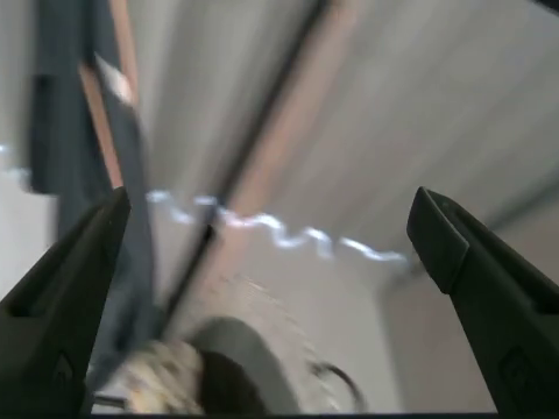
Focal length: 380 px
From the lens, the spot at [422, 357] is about four feet away.
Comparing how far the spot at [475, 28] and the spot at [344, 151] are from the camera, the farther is the spot at [344, 151].
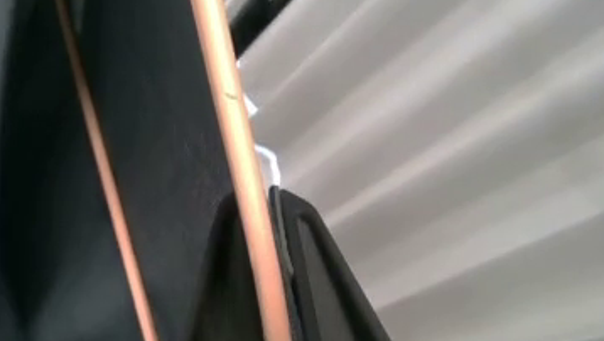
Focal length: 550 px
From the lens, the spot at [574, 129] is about four feet away.
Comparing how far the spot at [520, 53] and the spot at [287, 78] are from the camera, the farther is the spot at [287, 78].
